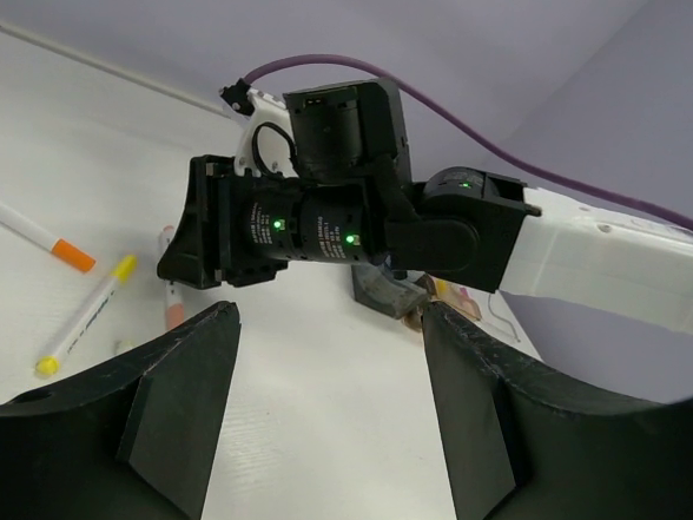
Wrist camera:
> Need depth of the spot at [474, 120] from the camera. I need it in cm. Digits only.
89.3
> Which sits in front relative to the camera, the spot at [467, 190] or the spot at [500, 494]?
spot at [500, 494]
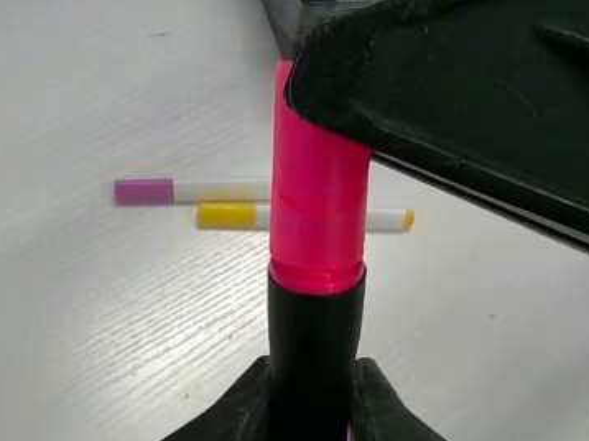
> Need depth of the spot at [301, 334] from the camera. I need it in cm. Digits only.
11.5
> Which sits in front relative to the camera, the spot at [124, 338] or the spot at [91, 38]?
spot at [124, 338]
